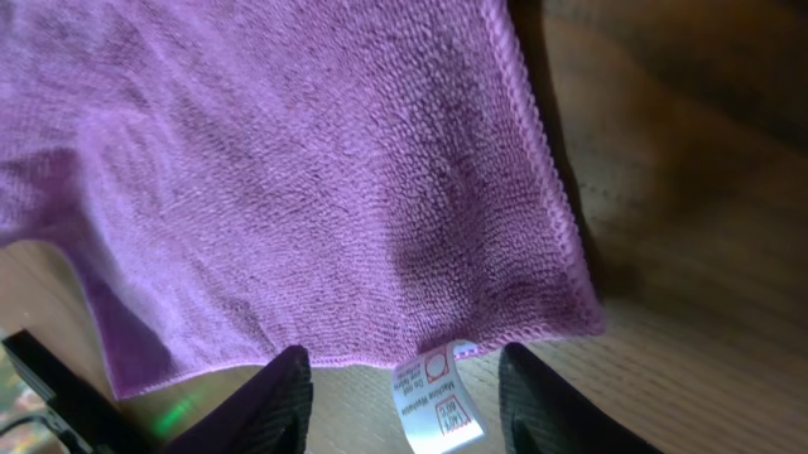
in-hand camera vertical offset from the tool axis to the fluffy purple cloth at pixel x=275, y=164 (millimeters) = up 35
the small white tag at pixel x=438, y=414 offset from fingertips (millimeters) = right 9, down 6, back 6
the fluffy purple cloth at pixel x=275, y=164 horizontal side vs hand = left
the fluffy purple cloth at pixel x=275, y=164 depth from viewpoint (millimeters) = 130
